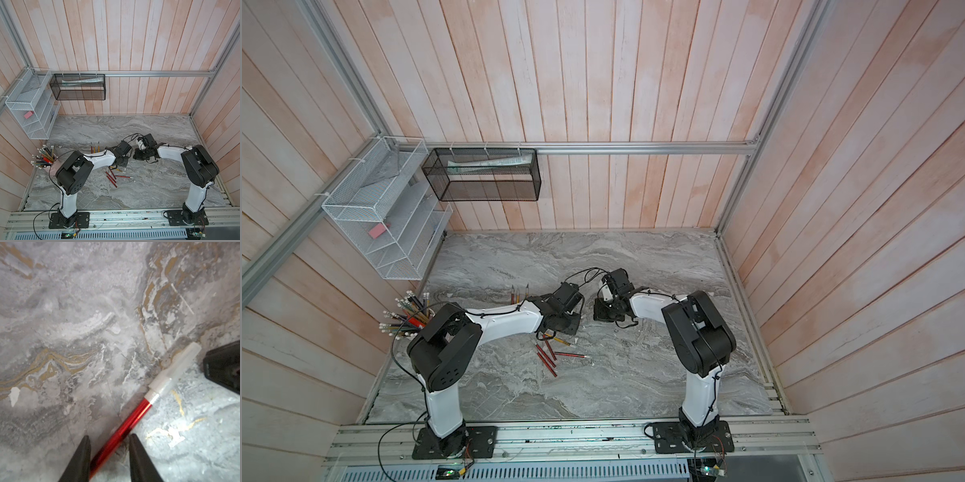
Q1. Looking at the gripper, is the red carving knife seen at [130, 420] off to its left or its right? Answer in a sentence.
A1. To grasp the red carving knife seen at [130, 420], the jaws have to slide right.

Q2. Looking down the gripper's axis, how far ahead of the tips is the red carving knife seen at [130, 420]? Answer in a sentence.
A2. The fingertips would draw level with the red carving knife seen at [130, 420] after a forward move of 0.6 cm.

